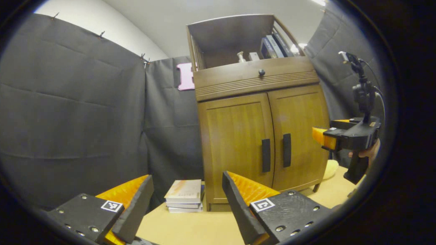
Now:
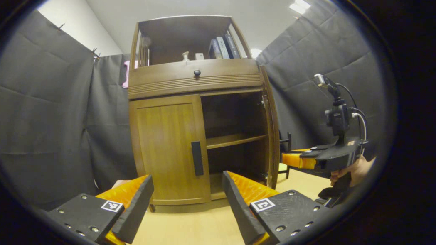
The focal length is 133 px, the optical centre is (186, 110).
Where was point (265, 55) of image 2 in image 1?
[310, 50]
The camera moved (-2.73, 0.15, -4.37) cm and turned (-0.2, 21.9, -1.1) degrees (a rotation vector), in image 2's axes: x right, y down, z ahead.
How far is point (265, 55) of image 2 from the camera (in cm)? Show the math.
Same point in image 1: (310, 50)
Lens distortion: too large to triangulate
Depth by eye ≈ 127.9 cm
